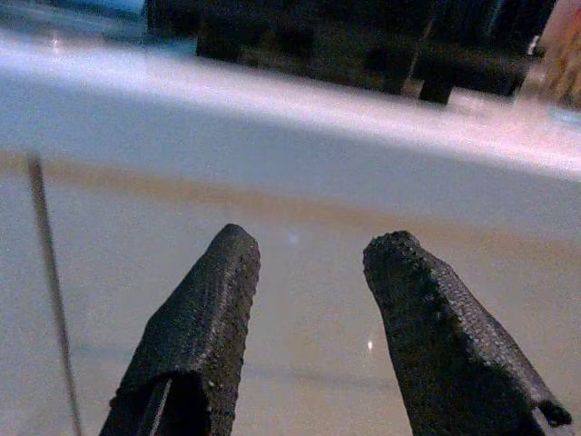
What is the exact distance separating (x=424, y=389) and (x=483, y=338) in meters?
0.02

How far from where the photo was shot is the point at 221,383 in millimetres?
66

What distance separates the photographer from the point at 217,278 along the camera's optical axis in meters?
0.07

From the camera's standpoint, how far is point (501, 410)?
5.6 centimetres

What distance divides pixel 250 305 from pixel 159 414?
0.04 meters

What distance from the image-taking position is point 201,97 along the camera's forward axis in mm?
137

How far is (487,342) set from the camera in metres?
0.06

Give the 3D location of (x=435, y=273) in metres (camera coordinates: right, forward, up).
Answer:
(0.030, 0.075, -0.012)

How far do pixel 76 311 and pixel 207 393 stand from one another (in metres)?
0.17

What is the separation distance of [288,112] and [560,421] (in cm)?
11.8

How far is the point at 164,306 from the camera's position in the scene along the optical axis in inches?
2.71

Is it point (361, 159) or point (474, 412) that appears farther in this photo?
point (361, 159)

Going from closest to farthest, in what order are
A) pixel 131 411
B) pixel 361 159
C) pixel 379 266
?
pixel 131 411, pixel 379 266, pixel 361 159

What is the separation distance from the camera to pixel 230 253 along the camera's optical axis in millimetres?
84

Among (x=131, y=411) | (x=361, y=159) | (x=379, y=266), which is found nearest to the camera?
(x=131, y=411)

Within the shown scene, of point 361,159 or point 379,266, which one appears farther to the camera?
point 361,159

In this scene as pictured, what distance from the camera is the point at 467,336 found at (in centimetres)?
6.2

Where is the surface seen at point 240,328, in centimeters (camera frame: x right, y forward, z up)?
(-1.1, 7.7, -2.4)

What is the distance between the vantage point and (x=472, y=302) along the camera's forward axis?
69 millimetres

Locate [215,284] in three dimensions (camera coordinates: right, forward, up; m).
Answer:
(-0.015, 0.072, -0.014)

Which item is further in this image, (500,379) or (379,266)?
(379,266)
